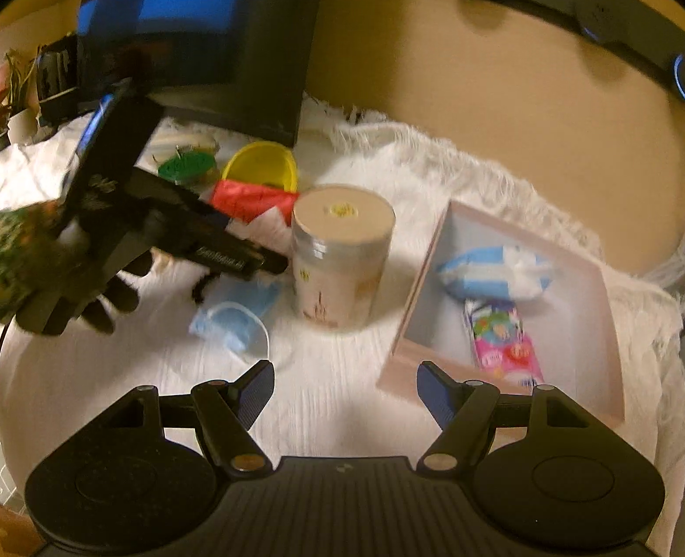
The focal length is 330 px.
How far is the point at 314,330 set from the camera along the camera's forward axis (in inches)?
10.77

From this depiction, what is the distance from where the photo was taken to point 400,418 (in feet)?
0.746

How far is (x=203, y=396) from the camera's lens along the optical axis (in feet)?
0.265

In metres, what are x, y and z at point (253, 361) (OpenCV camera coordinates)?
(-0.072, 0.067, 0.251)

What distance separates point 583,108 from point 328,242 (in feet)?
1.065

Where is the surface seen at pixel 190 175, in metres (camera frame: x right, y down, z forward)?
(-0.157, -0.107, 0.298)

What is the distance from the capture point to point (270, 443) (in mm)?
206

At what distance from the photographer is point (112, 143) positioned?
0.126 meters

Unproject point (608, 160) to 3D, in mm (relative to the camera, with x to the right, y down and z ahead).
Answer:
(304, -140, 261)

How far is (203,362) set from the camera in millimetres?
244

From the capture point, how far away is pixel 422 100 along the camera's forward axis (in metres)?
0.358

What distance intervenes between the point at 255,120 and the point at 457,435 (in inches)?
14.73

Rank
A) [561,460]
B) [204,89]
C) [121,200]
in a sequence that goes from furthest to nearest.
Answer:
1. [204,89]
2. [121,200]
3. [561,460]

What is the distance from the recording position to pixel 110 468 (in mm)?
43

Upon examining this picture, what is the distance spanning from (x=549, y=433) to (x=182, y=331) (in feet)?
0.921

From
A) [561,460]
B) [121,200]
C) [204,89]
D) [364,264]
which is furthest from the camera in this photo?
[204,89]

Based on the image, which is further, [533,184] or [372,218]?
[533,184]

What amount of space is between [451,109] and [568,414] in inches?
14.88

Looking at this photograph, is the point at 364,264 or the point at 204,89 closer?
the point at 364,264

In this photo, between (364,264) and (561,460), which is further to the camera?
(364,264)

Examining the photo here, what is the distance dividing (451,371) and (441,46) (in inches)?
13.95

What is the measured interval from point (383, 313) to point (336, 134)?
22.1cm

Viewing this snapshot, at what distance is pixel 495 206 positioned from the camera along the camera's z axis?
33.5 cm
